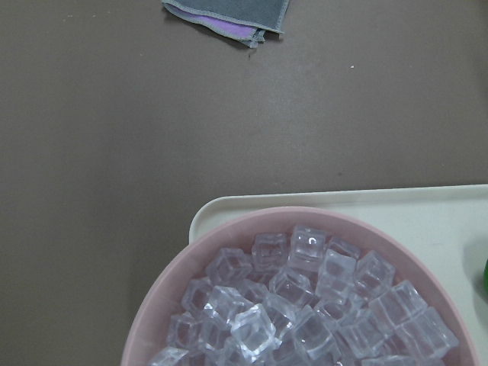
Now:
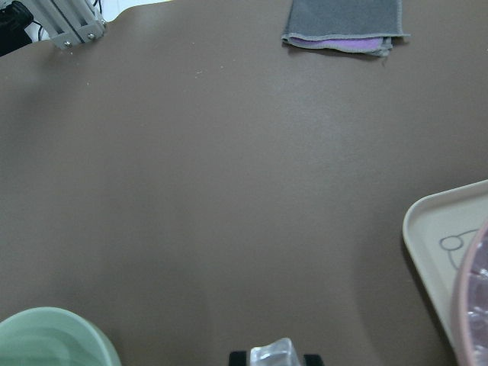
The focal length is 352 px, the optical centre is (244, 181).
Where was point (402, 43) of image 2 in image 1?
[277, 39]
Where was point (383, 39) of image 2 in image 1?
[257, 30]
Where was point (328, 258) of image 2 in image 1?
[123, 234]
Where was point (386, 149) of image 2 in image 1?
[217, 142]
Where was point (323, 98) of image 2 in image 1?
[180, 76]
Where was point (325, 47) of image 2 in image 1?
[200, 23]
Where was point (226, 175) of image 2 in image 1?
[57, 130]
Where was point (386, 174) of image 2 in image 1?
[208, 166]
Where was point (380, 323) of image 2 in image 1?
hidden
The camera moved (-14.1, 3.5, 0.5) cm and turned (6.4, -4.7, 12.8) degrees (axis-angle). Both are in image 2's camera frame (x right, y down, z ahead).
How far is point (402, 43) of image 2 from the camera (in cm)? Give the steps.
Same point in image 1: (277, 39)
Lens distortion: small
Corrected for the turn = (277, 39) rotated by (-6.4, 4.7, -12.8) degrees = (277, 75)
Disparity in x = 277 - 402 = -125 px
Pixels from centre = 277 - 244 = 33 px
Depth = (focal length × move right - pixels from centre × move ahead) / disparity = (352 × (-14.1) - 33 × 0.5) / (-125) = (-4963.2 - 16.5) / (-125) = -4979.7 / (-125) = 39.8 cm
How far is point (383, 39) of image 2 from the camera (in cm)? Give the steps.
Same point in image 1: (257, 30)
Lens distortion: small
Corrected for the turn = (257, 30) rotated by (-6.4, 4.7, -12.8) degrees = (256, 72)
Disparity in x = 256 - 383 = -127 px
Pixels from centre = 256 - 244 = 12 px
Depth = (focal length × move right - pixels from centre × move ahead) / disparity = (352 × (-14.1) - 12 × 0.5) / (-127) = (-4963.2 - 6) / (-127) = -4969.2 / (-127) = 39.1 cm
